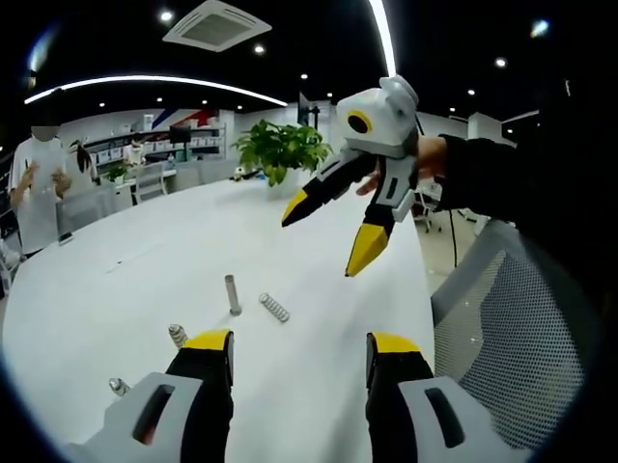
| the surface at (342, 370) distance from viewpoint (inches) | 7.0 |
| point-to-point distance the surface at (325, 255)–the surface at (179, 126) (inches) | 169.4 |
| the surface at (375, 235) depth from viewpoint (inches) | 6.4 |
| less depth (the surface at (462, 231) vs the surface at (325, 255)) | surface at (325, 255) |
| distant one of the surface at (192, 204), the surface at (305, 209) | surface at (192, 204) |
